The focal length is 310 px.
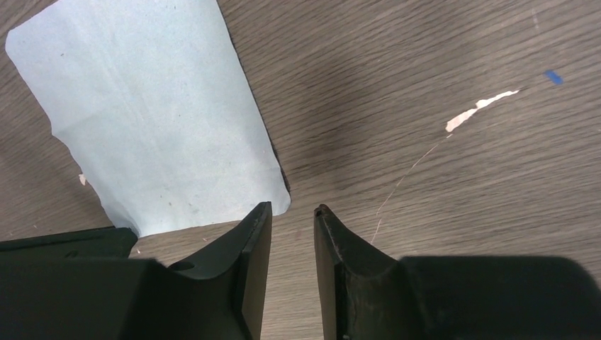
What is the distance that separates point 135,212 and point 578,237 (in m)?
0.246

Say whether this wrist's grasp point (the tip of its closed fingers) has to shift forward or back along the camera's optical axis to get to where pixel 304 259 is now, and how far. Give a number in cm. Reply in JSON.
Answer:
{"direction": "forward", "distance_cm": 3.6}

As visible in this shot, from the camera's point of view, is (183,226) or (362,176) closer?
(362,176)

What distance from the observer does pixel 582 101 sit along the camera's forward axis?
117 mm

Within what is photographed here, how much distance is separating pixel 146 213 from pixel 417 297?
20.4 centimetres

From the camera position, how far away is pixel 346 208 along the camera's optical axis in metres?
0.163

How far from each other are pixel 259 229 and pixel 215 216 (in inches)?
3.46

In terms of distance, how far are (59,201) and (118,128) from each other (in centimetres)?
9.1

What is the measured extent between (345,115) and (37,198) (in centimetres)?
23.4

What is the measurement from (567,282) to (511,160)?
12.1 cm

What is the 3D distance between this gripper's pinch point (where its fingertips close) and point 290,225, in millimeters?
30

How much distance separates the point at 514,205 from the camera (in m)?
0.140

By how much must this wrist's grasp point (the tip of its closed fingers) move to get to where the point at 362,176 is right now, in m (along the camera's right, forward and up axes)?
(0.036, 0.003, 0.017)

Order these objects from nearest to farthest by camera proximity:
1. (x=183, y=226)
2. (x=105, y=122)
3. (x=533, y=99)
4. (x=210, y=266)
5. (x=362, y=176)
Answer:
(x=210, y=266) → (x=533, y=99) → (x=362, y=176) → (x=105, y=122) → (x=183, y=226)

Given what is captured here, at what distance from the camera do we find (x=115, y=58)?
0.159 m

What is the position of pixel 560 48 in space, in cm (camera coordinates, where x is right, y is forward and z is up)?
(9.7, 11.2, 4.6)

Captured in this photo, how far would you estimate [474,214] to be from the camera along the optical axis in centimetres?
14.7

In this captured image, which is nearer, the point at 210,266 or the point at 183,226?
the point at 210,266

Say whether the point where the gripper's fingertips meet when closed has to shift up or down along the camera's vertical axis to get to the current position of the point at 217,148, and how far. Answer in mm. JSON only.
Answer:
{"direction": "up", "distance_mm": 32}

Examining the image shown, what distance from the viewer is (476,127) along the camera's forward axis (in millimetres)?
130

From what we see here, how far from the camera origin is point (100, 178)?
0.199 metres

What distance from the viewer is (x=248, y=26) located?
0.136 meters

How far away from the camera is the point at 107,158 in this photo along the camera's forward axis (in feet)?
0.623

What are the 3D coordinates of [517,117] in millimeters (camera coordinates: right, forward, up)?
(91, 125, 23)

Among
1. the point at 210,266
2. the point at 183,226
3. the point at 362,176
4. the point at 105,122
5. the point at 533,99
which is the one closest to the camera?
the point at 210,266

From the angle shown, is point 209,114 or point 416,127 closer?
point 416,127

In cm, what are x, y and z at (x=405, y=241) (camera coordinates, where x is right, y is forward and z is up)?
(5.8, 16.2, -3.6)
